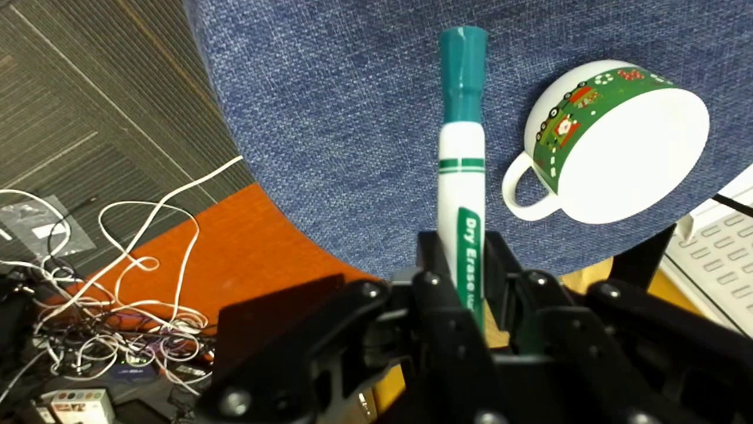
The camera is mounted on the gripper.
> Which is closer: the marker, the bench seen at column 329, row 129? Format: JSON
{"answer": "marker"}
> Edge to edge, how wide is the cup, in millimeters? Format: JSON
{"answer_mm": 135}
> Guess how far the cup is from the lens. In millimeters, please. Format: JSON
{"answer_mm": 339}
